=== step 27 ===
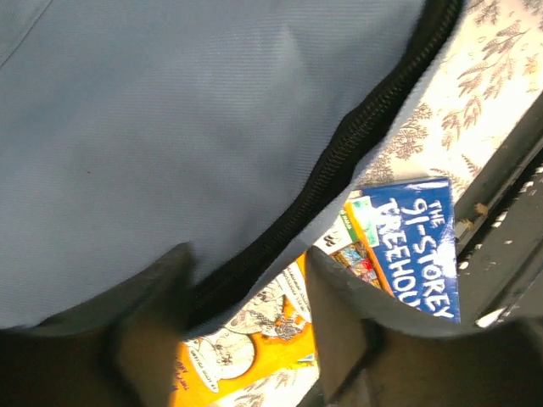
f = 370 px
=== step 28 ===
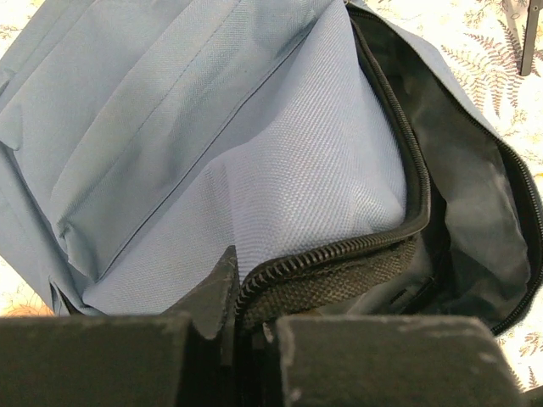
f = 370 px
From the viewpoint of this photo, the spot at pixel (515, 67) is 41 cm away.
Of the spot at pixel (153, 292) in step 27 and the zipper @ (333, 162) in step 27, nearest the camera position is the spot at pixel (153, 292) in step 27.
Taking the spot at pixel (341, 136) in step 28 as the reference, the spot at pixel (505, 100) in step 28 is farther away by 27 cm.
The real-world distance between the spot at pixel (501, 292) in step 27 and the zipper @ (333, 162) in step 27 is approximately 27 cm.
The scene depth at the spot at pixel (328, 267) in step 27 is 11 cm.
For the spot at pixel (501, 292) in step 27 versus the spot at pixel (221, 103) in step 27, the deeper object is the spot at pixel (501, 292) in step 27.
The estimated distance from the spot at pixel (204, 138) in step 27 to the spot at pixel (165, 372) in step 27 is 9 cm.
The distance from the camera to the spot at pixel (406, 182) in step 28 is 15 cm.
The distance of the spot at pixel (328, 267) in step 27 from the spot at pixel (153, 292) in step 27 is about 5 cm.
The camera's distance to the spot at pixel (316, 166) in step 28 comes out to 13 cm.
